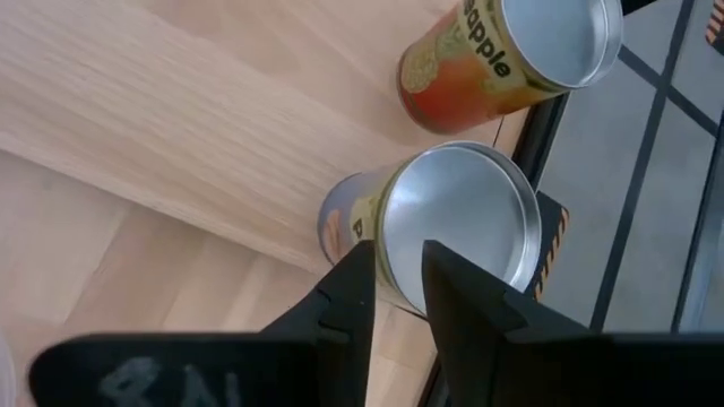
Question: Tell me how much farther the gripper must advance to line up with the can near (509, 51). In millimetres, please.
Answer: I'd say 70 mm.

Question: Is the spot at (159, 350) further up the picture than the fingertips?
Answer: No.

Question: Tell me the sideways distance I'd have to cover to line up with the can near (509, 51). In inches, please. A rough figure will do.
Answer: Roughly 2 in to the right for the can near (509, 51).

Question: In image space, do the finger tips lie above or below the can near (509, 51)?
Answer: In the image, the finger tips are below the can near (509, 51).

